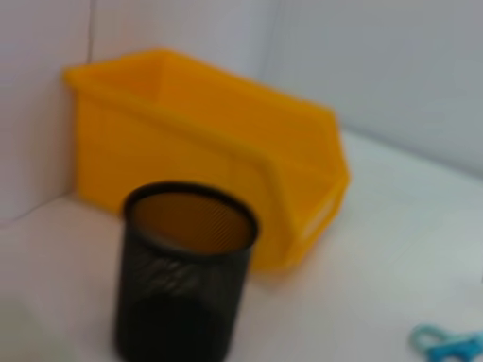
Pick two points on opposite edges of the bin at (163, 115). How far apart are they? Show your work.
True span: about 24.3 cm
Opposite edges: (76, 109), (339, 206)
Apparent span = sqrt((339 - 76)^2 + (206 - 109)^2) = 280 px
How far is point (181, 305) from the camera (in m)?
0.33
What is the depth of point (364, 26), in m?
0.80
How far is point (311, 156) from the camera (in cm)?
54.4
